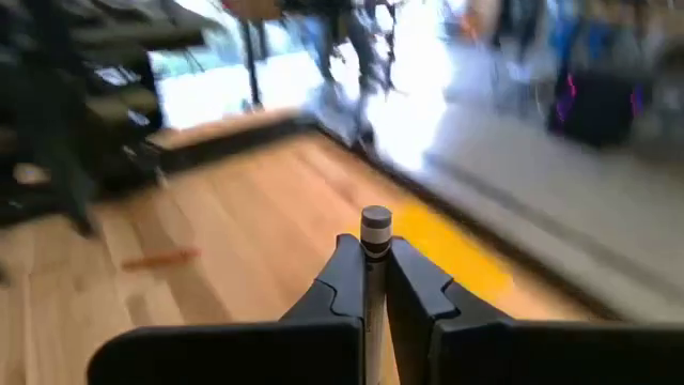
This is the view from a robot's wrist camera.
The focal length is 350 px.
By what amount is the spot at <400, 66> deeper than the spot at <568, 86>?
A) 2.2 ft
B) 1.1 ft
C) 0.6 ft
D) 4.2 ft
D) 4.2 ft
By what amount is the spot at <470, 31> deeper than the spot at <357, 68>?
A) 1.9 ft
B) 4.0 ft
B) 4.0 ft
By what amount is the spot at <184, 99> deeper than the spot at <563, 248>?
A) 7.4 ft
B) 3.7 ft
B) 3.7 ft
Could you estimate how far the table at <161, 257> is from the camera?
A) 0.5 ft
B) 0.8 ft
C) 1.4 ft
C) 1.4 ft
What's the z-distance of the spot at <53, 217> from the camera?
A) 1.6 ft
B) 0.4 ft
C) 1.0 ft
D) 0.6 ft
A) 1.6 ft
Find the real distance, not the image one, between the spot at <184, 99> and the table at <161, 257>.
A) 9.1 ft
B) 5.2 ft
C) 16.2 ft
A) 9.1 ft
